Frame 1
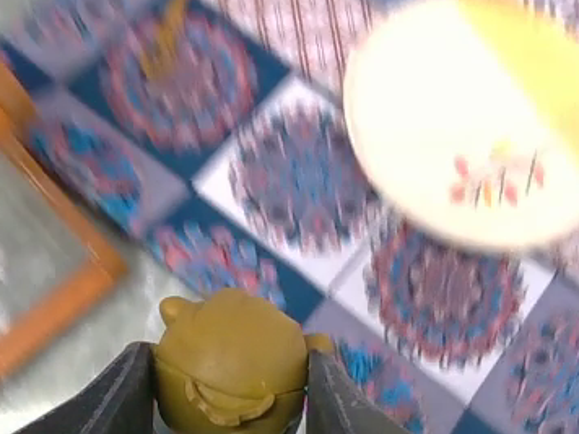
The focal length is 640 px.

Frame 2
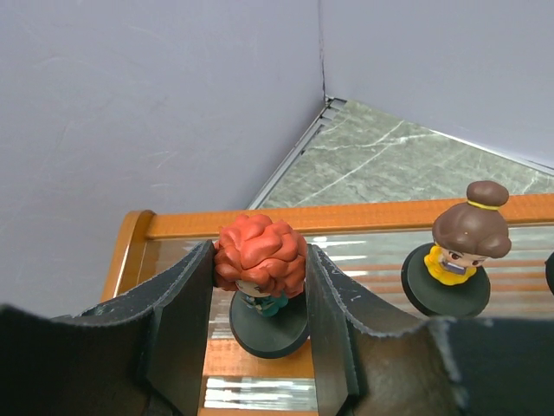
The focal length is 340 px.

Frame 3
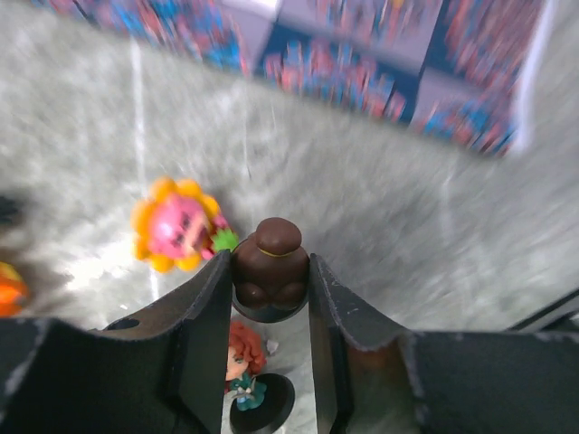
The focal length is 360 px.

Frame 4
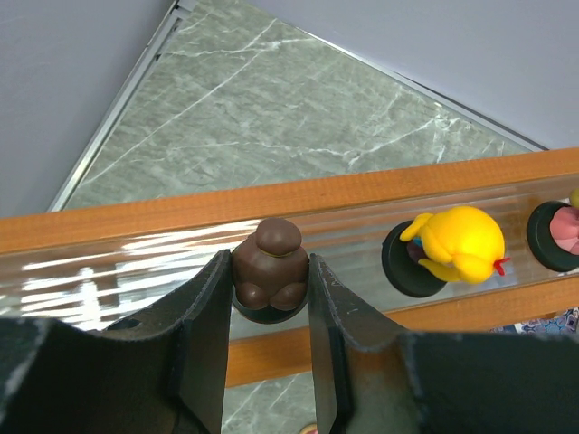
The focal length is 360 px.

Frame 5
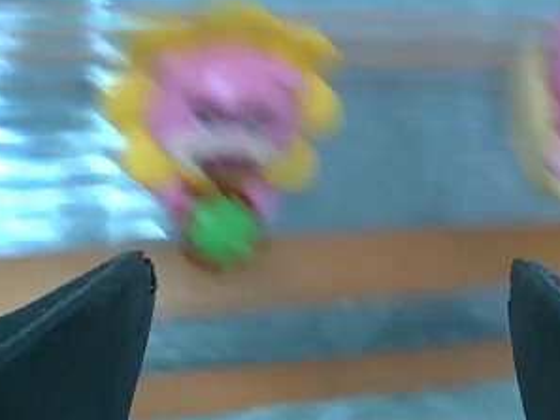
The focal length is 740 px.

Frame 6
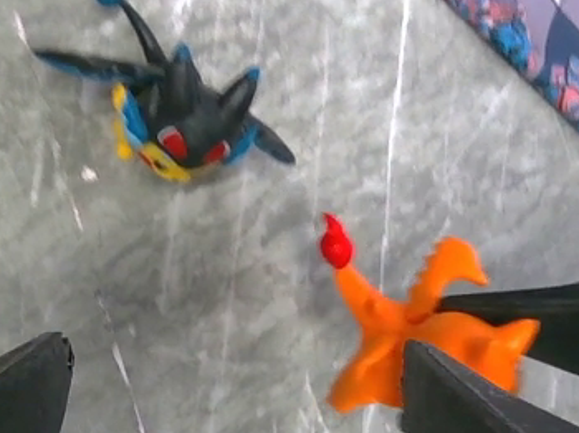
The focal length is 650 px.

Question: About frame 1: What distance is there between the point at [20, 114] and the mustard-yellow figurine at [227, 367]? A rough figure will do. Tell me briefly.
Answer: Roughly 17 centimetres.

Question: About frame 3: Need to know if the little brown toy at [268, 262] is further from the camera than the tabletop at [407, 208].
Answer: no

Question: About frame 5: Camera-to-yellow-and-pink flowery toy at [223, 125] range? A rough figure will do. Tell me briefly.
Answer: Depth: 17 centimetres.

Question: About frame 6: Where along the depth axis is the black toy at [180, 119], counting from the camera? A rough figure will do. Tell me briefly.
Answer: About 20 centimetres.

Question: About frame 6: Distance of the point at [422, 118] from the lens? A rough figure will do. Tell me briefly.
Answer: The depth is 32 centimetres.

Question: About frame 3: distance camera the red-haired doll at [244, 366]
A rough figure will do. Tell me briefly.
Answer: Estimated at 22 centimetres.

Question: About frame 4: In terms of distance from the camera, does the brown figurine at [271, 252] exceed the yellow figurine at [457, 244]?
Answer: no

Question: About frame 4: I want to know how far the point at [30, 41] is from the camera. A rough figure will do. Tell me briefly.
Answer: Looks like 35 centimetres.

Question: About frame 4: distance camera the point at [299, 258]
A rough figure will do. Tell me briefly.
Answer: It's 14 centimetres away.

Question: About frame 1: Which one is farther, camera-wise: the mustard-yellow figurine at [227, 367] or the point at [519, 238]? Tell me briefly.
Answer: It would be the point at [519, 238].

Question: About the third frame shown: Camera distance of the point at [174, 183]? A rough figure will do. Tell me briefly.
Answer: Somewhere near 21 centimetres.

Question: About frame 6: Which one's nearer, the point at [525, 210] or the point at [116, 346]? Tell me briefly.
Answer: The point at [116, 346], it seems.

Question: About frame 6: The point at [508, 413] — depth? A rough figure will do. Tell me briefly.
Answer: Approximately 10 centimetres.

